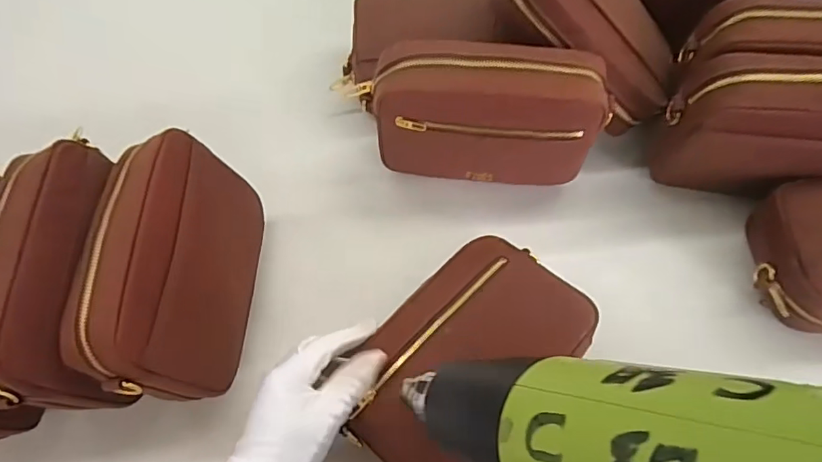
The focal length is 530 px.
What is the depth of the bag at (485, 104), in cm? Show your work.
Endpoints: (367, 99), (608, 119)
True span ≈ 21.3 cm
Span in the image = √((608 - 367)² + (119 - 99)²) = 242 px
Depth = focal length · true span / span in the image = 530 · 21.3 / 242 = 46.6 cm
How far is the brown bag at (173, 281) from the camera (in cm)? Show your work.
Endpoints: (194, 137), (124, 397)
True span ≈ 21.1 cm
Span in the image = √((194 - 124)² + (397 - 137)²) = 269 px
Depth = focal length · true span / span in the image = 530 · 21.1 / 269 = 41.6 cm
